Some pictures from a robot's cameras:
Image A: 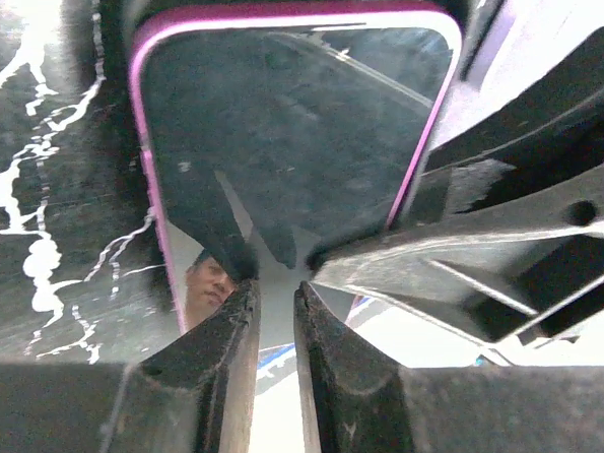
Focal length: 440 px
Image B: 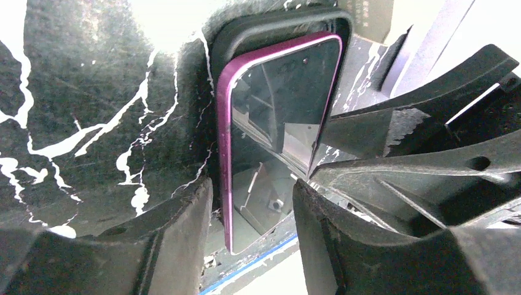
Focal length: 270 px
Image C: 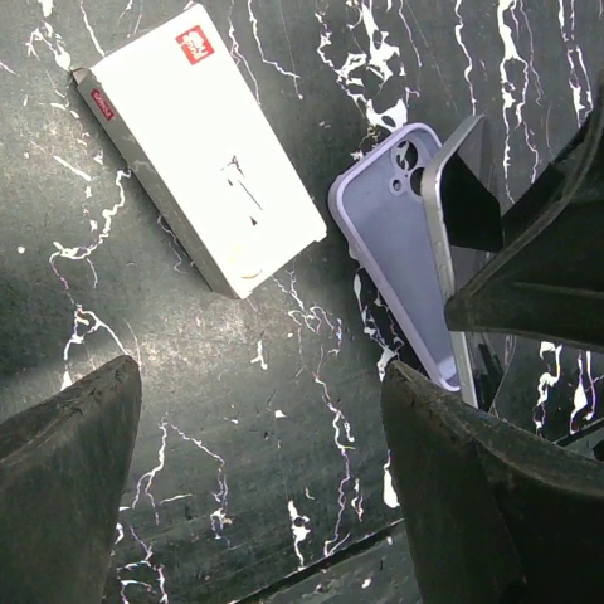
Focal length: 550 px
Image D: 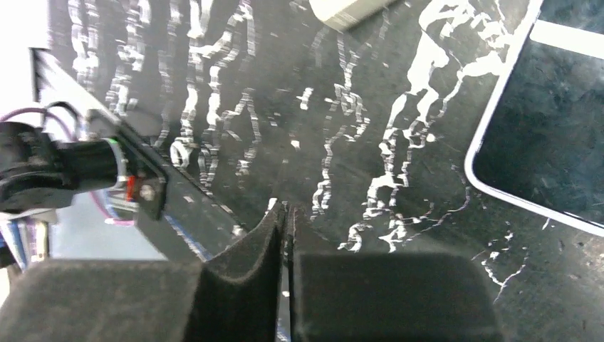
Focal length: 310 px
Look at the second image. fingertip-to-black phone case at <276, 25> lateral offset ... 1.1 cm to the right
